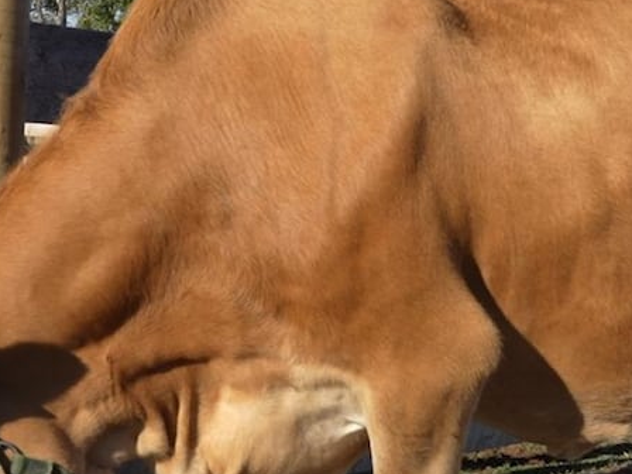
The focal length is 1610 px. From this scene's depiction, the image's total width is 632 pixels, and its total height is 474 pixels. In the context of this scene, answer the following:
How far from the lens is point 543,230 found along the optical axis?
4.19m

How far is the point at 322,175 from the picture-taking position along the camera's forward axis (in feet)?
12.5

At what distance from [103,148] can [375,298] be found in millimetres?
708

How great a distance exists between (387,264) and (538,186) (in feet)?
1.90

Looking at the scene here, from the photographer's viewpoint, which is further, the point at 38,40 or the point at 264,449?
the point at 38,40

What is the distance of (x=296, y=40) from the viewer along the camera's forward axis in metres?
3.95

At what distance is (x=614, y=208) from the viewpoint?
430 cm

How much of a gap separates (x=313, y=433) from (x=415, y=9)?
3.58ft

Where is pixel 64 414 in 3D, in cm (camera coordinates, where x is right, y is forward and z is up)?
(-56, 370, -40)

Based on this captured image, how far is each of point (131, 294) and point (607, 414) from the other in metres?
1.50

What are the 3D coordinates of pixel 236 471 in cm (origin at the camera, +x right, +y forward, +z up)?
(-19, 393, -57)

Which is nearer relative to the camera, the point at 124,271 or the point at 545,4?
the point at 124,271

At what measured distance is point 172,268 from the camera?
377 cm

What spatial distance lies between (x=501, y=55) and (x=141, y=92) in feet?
3.18

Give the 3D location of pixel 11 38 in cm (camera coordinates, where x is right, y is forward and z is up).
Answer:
(-80, 446, 52)

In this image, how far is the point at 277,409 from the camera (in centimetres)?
389

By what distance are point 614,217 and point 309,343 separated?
3.26 feet

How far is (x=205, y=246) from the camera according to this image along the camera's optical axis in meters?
3.79

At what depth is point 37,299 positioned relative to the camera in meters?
3.64

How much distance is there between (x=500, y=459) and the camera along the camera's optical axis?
7.83 meters
